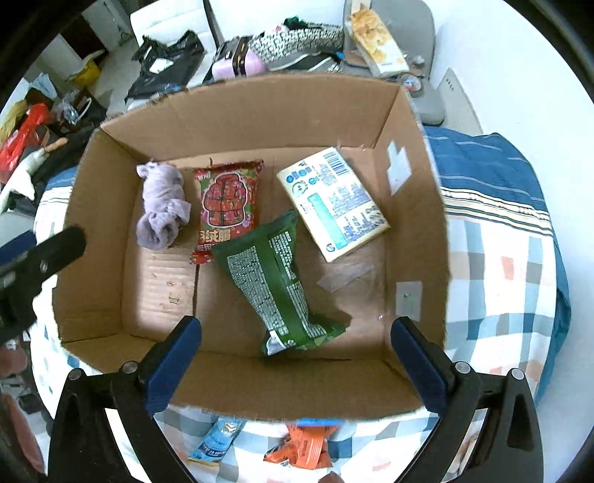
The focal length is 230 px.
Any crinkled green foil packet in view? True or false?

true

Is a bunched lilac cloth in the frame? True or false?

true

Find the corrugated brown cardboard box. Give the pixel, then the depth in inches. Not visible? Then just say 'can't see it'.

(x=230, y=383), 6in

